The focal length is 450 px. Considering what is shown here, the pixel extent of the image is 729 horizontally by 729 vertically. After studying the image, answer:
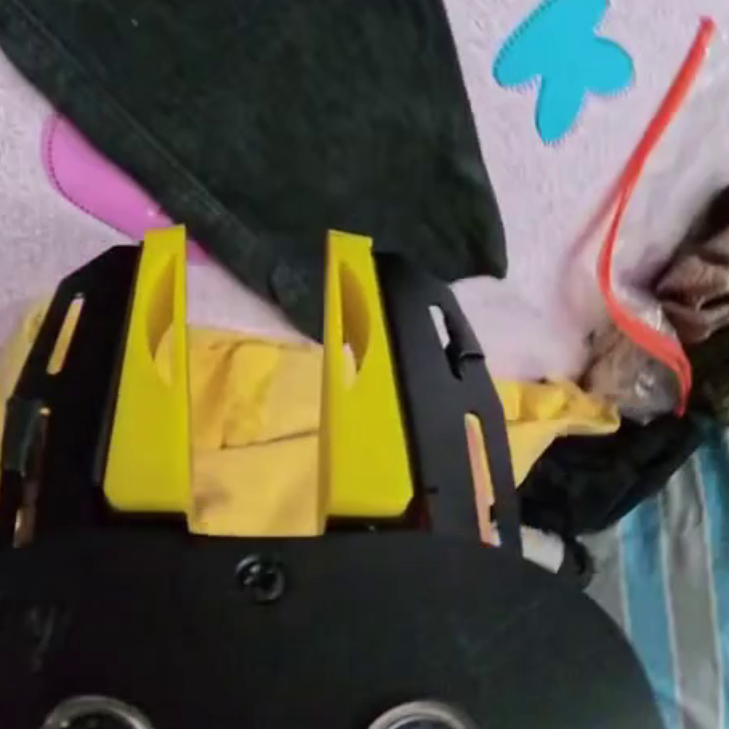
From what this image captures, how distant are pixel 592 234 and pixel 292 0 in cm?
32.6

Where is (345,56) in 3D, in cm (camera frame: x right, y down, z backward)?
(-0.4, -15.0, -18.7)

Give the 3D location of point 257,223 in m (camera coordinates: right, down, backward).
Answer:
(-0.065, -0.085, -0.260)

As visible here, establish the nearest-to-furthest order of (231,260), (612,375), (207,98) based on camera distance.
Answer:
1. (207,98)
2. (231,260)
3. (612,375)

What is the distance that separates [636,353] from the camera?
52.5 cm

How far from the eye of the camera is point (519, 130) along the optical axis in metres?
0.260

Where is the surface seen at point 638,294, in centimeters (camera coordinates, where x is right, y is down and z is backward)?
(30.5, -5.7, -45.7)

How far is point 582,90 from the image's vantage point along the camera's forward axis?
0.809 ft

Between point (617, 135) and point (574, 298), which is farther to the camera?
point (574, 298)

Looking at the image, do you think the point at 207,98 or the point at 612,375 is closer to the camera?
the point at 207,98

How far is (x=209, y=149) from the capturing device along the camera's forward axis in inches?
8.26

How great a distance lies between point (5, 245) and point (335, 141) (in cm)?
22.4

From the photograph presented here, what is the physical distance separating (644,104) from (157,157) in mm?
345

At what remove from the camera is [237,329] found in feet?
1.118

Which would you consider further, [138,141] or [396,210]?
[396,210]

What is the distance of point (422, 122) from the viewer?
0.760 feet

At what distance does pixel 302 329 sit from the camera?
0.348 metres

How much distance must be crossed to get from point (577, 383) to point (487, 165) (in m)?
0.471

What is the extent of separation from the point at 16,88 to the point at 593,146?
1.241 feet

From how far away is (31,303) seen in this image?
263 mm

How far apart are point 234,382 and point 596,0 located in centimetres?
37.2

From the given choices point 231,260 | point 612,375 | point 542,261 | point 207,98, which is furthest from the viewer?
point 612,375

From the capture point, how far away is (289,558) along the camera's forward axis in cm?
5.5
